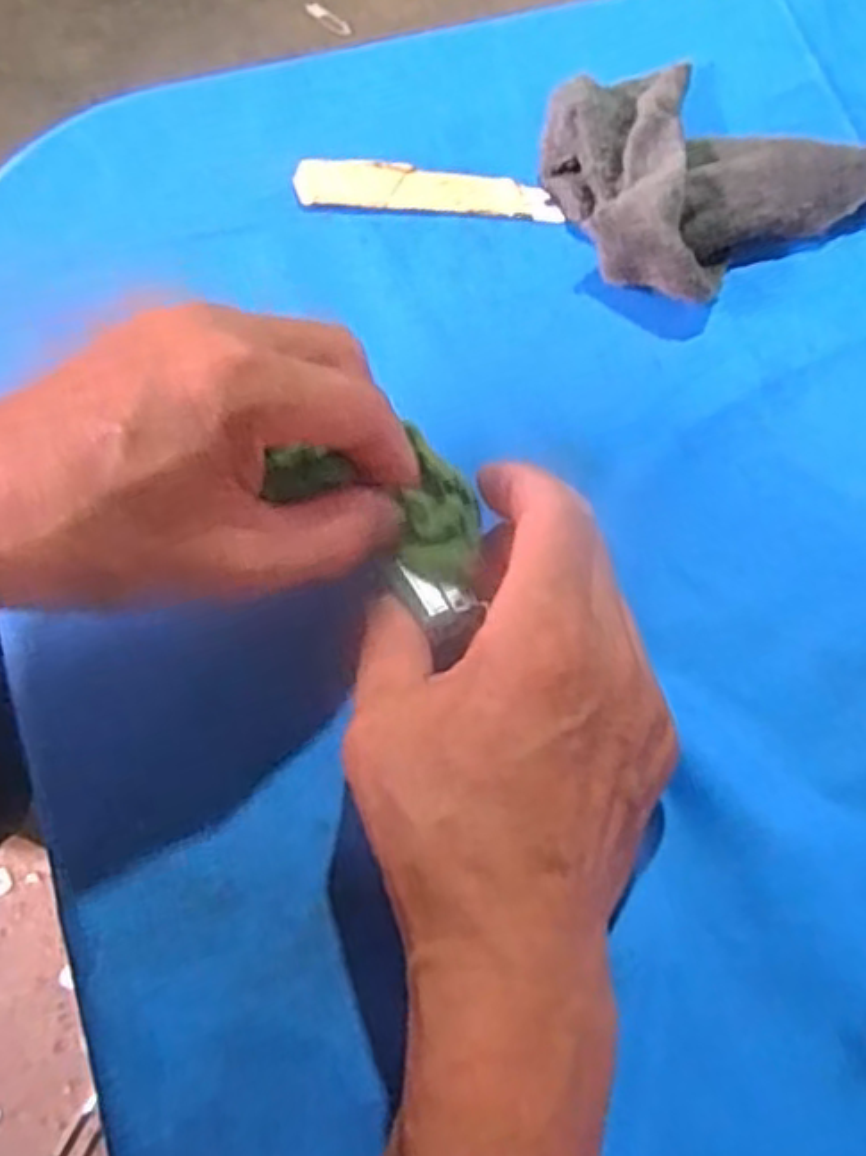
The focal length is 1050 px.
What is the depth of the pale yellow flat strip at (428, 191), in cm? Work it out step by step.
Opposite edges: (292, 181), (548, 196)
True size ≈ 10.9 cm
Size in the image = sqrt((548 - 292)^2 + (196 - 181)^2) = 256 px
Distance from the camera = focal length * true size / size in the image = 1050 * 10.9 / 256 = 44.7 cm
